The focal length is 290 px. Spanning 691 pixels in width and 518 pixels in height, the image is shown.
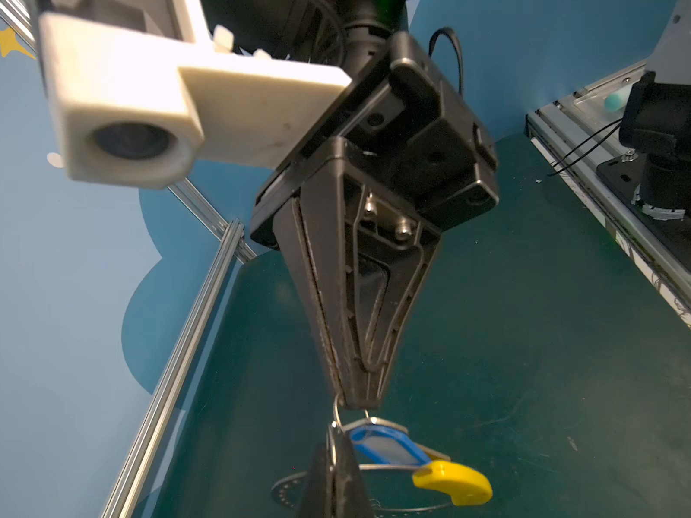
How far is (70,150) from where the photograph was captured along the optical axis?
64 mm

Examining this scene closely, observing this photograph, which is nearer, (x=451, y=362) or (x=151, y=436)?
(x=451, y=362)

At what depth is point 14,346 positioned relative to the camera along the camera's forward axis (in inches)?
13.91

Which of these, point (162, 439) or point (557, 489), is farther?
point (162, 439)

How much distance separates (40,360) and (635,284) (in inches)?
29.35

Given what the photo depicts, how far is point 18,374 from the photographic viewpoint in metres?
0.347

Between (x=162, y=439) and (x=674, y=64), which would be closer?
(x=674, y=64)

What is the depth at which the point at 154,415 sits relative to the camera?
1.469ft

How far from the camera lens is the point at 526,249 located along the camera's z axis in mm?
418

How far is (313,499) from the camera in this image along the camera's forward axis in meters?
0.064

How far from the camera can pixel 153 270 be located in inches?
22.11

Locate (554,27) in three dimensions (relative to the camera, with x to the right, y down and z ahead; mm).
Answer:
(321, -332, 509)

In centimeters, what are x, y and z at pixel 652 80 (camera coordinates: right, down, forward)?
(28.5, -15.4, 30.8)

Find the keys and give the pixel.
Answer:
(388,448)

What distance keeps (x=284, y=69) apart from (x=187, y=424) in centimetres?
60.1

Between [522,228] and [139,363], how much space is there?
660 millimetres

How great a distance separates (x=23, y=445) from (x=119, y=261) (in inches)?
11.11

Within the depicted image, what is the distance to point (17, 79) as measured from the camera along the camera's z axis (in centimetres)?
46.2
